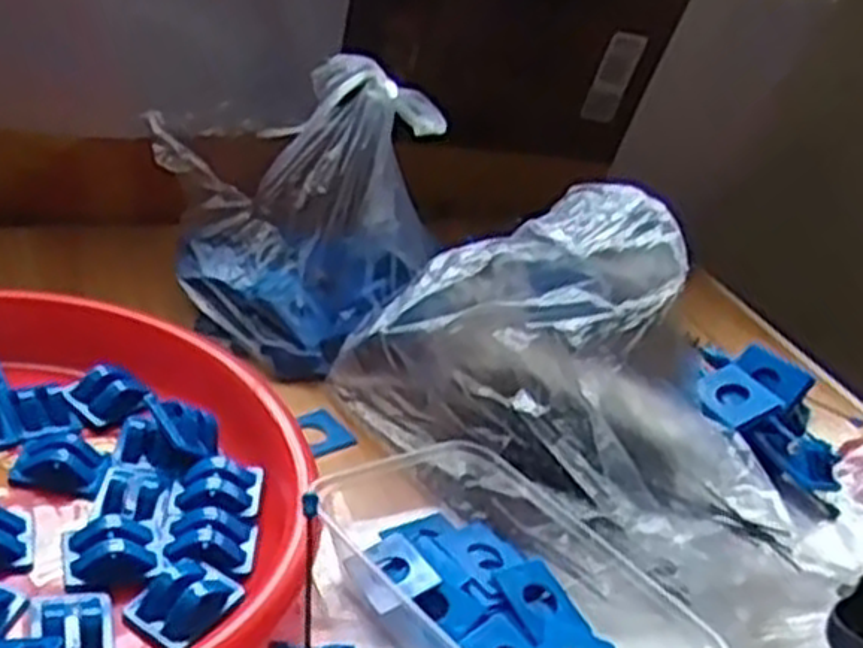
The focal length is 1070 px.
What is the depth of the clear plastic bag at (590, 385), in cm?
55.5
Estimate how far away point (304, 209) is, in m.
0.59
